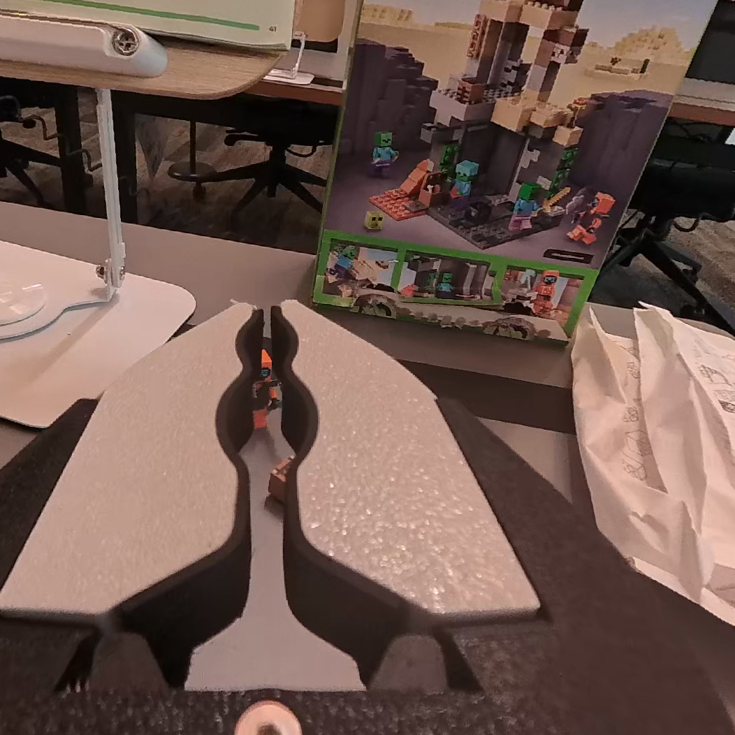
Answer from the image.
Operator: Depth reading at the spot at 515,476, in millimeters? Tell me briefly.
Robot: The camera is separated from the spot at 515,476 by 87 millimetres.
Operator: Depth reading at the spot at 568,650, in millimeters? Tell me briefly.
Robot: The camera is separated from the spot at 568,650 by 66 millimetres.
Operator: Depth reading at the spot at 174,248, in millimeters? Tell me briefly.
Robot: The camera is separated from the spot at 174,248 by 451 millimetres.
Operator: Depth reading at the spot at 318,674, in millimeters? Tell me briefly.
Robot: The camera is separated from the spot at 318,674 by 204 millimetres.
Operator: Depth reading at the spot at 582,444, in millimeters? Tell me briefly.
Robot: The camera is separated from the spot at 582,444 by 309 millimetres.
